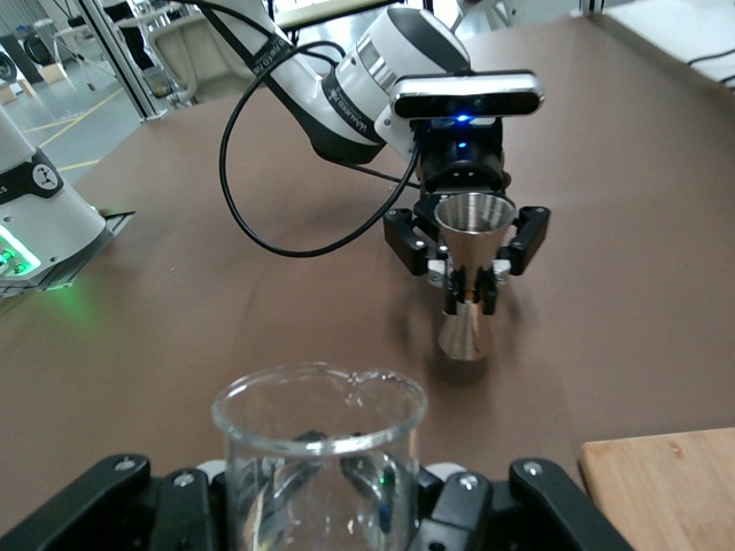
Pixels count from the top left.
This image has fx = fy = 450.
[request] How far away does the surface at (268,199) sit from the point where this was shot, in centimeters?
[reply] 68.5 cm, roughly.
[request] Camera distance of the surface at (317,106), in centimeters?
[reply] The camera is 43.8 cm from the surface at (317,106).
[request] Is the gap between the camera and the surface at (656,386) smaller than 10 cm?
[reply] no
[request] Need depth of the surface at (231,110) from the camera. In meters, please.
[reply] The depth is 1.094 m.
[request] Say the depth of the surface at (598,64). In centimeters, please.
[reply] The camera is 77.9 cm from the surface at (598,64).
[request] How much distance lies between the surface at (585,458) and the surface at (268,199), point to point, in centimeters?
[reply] Somewhere around 55.4 cm.
